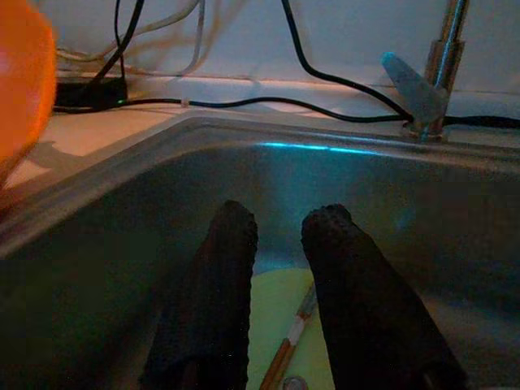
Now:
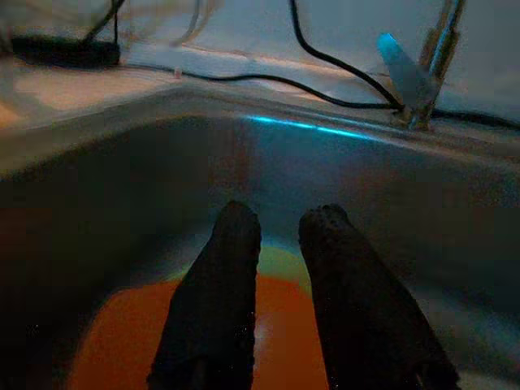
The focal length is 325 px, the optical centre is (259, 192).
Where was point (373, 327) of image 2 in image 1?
on the gripper
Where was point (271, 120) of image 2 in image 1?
[282, 145]
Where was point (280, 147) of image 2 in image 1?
[293, 170]
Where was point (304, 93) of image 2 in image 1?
[311, 111]
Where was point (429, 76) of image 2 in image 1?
[436, 89]
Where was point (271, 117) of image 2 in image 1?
[282, 142]
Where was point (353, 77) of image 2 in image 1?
[359, 92]
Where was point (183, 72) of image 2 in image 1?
[190, 102]
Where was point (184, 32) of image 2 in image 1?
[188, 63]
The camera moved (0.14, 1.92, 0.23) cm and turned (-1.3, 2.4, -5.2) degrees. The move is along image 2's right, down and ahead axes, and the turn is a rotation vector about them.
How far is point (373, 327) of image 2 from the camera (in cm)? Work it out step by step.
Match in image 1: it moves with the camera, so can't triangulate
Depth by eye ≈ 5.8 cm
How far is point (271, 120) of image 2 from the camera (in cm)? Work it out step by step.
Match in image 1: (282, 145)
Lens distortion: small
With the camera's turn undone = (282, 145) rotated by (1.3, -2.4, 5.2) degrees = (273, 139)
Shift in y = 139 - 120 = 19 px
Pixels from centre = 139 - 192 = -53 px
Depth = (focal length * move down - pixels from centre * move ahead) / shift = (325 * 1.92 - (-53) * 0.23) / 19 = (624 - (-12.19)) / 19 = 636.19 / 19 = 33.5 cm
